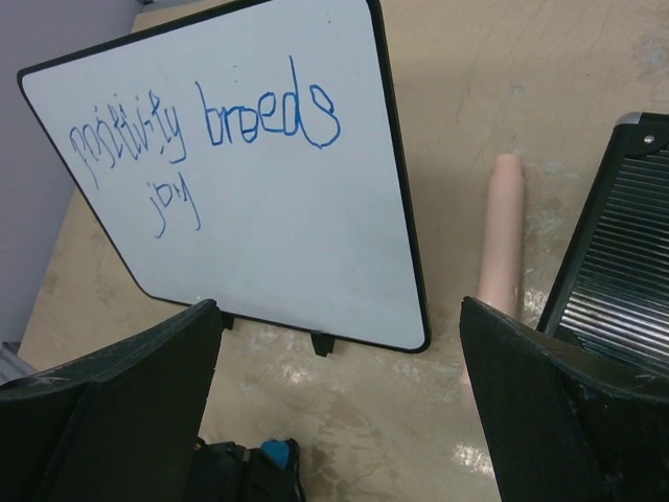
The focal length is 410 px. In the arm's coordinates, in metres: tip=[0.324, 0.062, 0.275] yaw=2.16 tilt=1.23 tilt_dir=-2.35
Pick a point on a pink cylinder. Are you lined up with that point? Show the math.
Pink cylinder: pixel (502, 230)
Going straight down, the gripper lands at: (484, 352)
Offset right in the picture ≈ 0.031 m
Offset up in the picture ≈ 0.100 m
Picture right, in the arm's axes = (cos(yaw), sin(yaw)) = (cos(2.16), sin(2.16)) = (-0.556, 0.831)
Picture up, in the arm's axes = (-sin(yaw), cos(yaw)) = (-0.831, -0.556)
Move = offset right · picture right + offset up · picture up = 0.031 · (-0.556, 0.831) + 0.100 · (-0.831, -0.556) = (-0.100, -0.030) m
New position = tip + move = (0.324, 0.062) + (-0.100, -0.030) = (0.224, 0.032) m
Length of the move = √((-0.100)² + (-0.030)²) = 0.104 m
Lined up (within 0.02 m)? 0.104 ≥ 0.02, so no
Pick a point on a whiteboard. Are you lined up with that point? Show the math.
Whiteboard: pixel (261, 209)
Going straight down, the gripper lands at: (484, 352)
Offset right in the picture ≈ -0.151 m
Offset up in the picture ≈ 0.119 m
Picture right, in the arm's axes = (cos(yaw), sin(yaw)) = (cos(2.16), sin(2.16)) = (-0.556, 0.831)
Picture up, in the arm's axes = (-sin(yaw), cos(yaw)) = (-0.831, -0.556)
Move = offset right · picture right + offset up · picture up = -0.151 · (-0.556, 0.831) + 0.119 · (-0.831, -0.556) = (-0.015, -0.192) m
New position = tip + move = (0.324, 0.062) + (-0.015, -0.192) = (0.309, -0.130) m
Length of the move = √((-0.015)² + (-0.192)²) = 0.193 m
Lined up (within 0.02 m)? 0.193 ≥ 0.02, so no
